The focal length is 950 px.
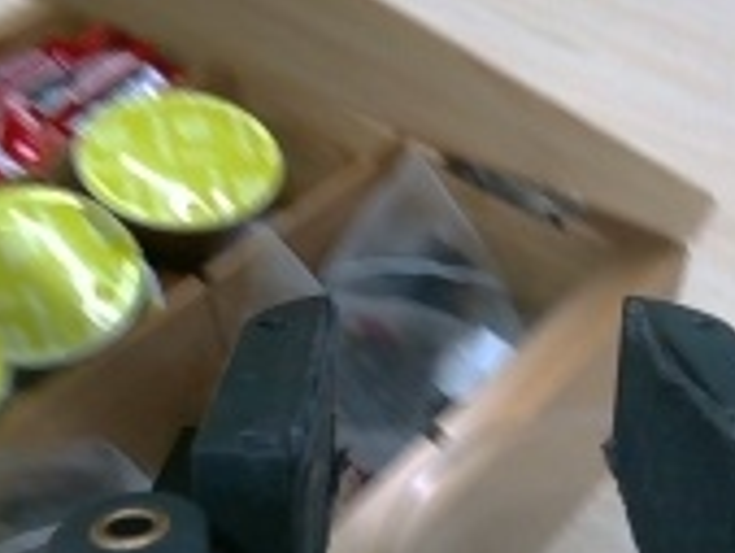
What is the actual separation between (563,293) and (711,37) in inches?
9.88

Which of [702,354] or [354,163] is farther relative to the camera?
[354,163]

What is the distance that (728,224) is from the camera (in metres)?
0.336

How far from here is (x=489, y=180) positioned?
23.7 centimetres

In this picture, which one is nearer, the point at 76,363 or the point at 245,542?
the point at 245,542

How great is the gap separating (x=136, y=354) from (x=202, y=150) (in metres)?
0.068

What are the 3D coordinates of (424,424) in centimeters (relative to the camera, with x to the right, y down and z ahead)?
(1.2, 3.1, 19.5)

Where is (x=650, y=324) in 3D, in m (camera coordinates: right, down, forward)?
(0.029, 0.005, 0.096)

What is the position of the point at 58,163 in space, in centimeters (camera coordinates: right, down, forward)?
(-8.3, -3.0, 25.7)

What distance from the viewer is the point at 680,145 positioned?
0.371m

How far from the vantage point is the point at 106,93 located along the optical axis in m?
0.280

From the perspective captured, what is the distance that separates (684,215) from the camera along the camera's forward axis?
0.693 ft

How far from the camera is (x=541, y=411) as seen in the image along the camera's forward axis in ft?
0.631

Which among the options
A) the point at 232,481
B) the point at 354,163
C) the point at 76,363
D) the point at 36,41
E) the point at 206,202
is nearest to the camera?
the point at 232,481

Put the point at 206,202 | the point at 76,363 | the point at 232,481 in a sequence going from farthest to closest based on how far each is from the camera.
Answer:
1. the point at 206,202
2. the point at 76,363
3. the point at 232,481

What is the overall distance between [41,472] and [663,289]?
5.59 inches

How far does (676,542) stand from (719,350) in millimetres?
19

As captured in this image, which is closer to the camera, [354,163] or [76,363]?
[76,363]

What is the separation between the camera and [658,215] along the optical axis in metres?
0.208

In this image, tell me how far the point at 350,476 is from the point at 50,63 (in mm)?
165

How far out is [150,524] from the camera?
0.069m

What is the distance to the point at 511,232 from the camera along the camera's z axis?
23.5 centimetres

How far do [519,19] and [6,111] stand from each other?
259mm
